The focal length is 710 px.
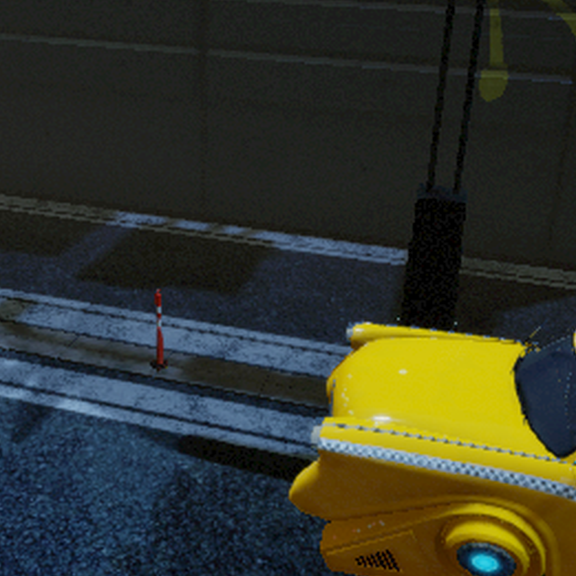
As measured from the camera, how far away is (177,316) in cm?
962

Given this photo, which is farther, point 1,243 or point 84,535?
point 1,243

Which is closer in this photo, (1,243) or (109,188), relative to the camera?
(1,243)

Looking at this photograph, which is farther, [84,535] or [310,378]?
[310,378]

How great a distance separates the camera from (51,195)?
13733 mm

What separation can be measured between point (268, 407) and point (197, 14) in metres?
6.81

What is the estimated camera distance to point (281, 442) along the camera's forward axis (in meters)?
7.42

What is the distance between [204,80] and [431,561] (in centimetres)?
916

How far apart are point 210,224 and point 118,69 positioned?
3.19 metres

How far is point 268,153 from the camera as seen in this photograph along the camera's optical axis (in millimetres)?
12150

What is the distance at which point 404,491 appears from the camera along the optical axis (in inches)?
193

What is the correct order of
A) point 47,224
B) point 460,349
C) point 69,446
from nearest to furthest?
1. point 460,349
2. point 69,446
3. point 47,224

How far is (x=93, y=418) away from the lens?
299 inches

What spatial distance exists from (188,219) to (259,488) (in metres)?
7.02

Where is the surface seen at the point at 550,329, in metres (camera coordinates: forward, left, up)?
(9.84, -3.55, -0.50)

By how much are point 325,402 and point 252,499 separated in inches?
65.2

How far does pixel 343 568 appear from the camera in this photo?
207 inches

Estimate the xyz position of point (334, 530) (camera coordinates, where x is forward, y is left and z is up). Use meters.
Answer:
(5.36, -0.32, -1.69)

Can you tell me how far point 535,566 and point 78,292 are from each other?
719cm

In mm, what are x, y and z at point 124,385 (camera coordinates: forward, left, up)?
(8196, 1864, -1043)

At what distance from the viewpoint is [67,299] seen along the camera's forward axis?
32.5 ft

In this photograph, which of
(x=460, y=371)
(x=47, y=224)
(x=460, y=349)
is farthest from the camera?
(x=47, y=224)

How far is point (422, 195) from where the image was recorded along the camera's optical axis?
6837mm
